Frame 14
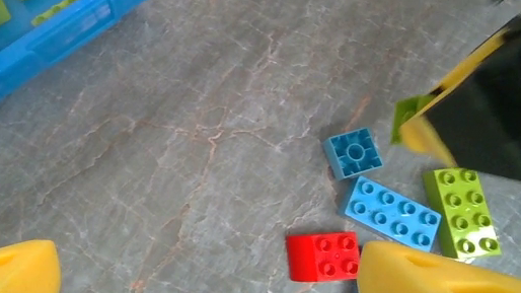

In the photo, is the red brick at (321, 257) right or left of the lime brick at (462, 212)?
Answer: left
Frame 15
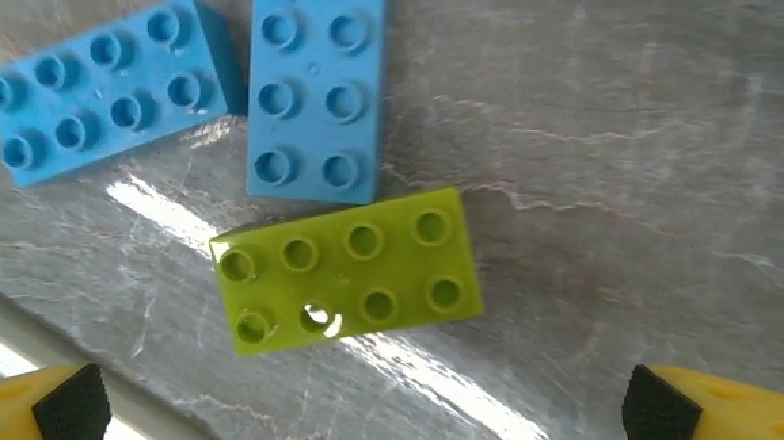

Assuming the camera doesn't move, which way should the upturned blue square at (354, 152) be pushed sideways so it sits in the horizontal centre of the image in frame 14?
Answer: left
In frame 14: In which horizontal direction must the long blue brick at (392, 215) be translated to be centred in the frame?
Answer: left
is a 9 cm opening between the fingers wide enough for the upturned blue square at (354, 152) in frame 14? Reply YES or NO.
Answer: YES
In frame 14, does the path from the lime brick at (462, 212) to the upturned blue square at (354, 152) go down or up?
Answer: up
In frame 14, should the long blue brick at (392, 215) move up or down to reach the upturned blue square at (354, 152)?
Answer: up
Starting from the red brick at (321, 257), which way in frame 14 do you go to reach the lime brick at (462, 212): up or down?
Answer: up
